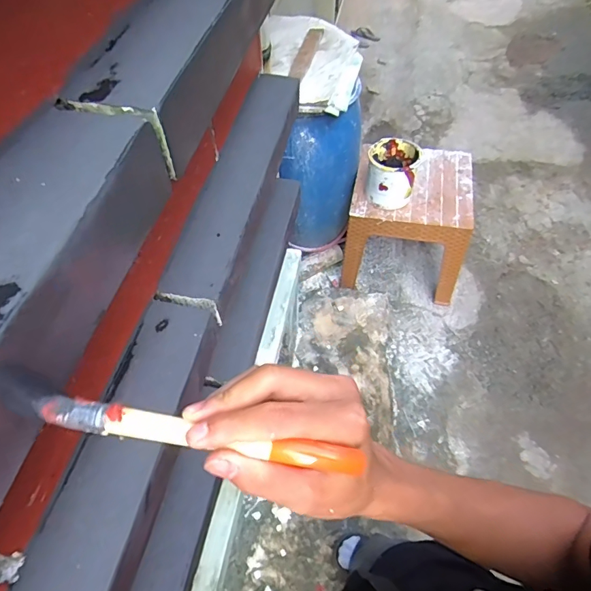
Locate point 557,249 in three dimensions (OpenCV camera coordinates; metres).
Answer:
(1.377, -0.241, 2.210)

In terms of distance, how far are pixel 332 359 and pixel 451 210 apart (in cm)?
75.0

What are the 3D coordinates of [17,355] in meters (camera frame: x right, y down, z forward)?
(-0.160, 0.034, 0.242)

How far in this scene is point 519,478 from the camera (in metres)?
1.520

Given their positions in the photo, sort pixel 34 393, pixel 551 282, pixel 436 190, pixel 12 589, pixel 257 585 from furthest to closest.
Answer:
pixel 551 282 > pixel 436 190 > pixel 257 585 > pixel 12 589 > pixel 34 393

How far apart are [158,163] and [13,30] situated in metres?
0.133

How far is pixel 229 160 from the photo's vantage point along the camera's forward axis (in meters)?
0.757

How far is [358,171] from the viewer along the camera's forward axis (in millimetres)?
1762

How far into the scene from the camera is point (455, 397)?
1692 millimetres

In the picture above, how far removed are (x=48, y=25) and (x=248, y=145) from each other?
1.542 ft

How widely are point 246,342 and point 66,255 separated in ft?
2.068

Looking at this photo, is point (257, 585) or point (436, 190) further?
point (436, 190)

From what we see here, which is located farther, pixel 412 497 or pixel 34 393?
pixel 412 497

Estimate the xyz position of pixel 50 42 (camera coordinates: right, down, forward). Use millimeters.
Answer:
(-200, -207, 344)

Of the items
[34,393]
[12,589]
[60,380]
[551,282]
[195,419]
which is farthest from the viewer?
[551,282]

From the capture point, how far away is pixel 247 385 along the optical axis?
232 millimetres

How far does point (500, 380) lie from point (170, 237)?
1578 mm

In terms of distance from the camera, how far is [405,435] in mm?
1573

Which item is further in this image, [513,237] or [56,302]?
[513,237]

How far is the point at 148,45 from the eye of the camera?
0.415 meters

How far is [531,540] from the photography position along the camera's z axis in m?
0.320

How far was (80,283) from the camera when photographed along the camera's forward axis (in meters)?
0.292

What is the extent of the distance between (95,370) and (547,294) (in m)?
2.093
